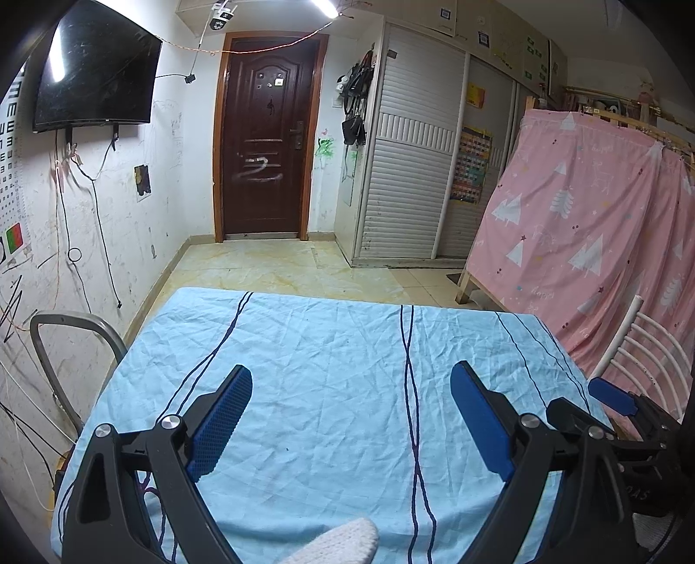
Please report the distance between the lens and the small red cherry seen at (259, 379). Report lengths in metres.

I don't see any small red cherry in this image.

